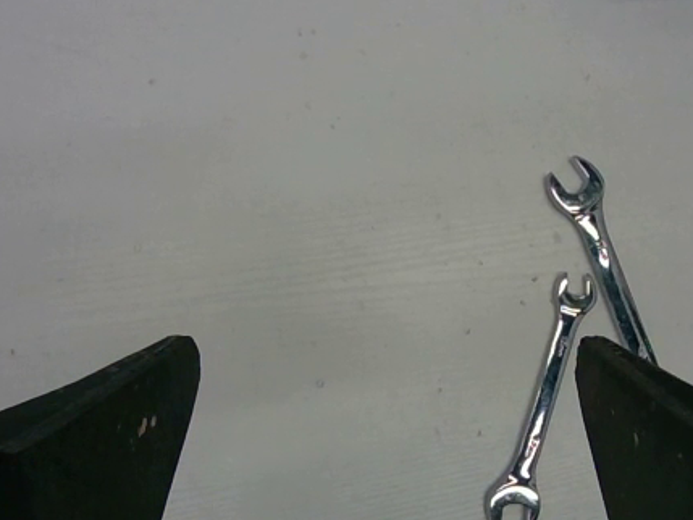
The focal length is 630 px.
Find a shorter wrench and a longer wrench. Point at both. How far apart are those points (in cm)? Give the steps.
Shorter wrench: at (514, 488), depth: about 33.9 cm
Longer wrench: at (583, 205), depth: about 37.3 cm
Offset in the image plane: about 16.3 cm
Depth offset = 37.3 - 33.9 = 3.4 cm
Distance = sqrt(offset in the image plane^2 + depth offset^2) = sqrt(16.3^2 + 3.4^2) = 16.7 cm
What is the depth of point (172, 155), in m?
0.34
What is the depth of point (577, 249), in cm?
36.9
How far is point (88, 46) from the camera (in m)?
0.34
